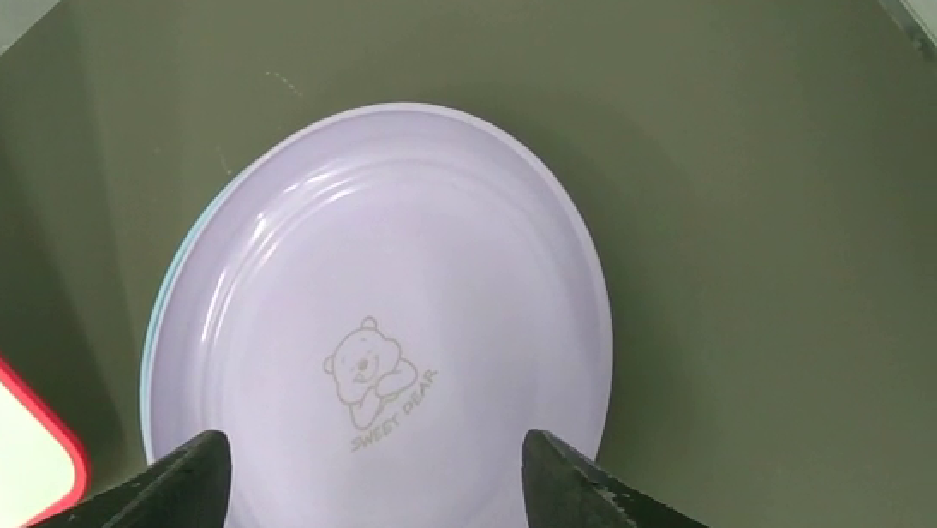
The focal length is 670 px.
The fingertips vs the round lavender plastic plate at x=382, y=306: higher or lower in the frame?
lower
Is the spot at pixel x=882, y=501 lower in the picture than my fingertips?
yes
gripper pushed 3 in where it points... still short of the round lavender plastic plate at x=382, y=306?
yes
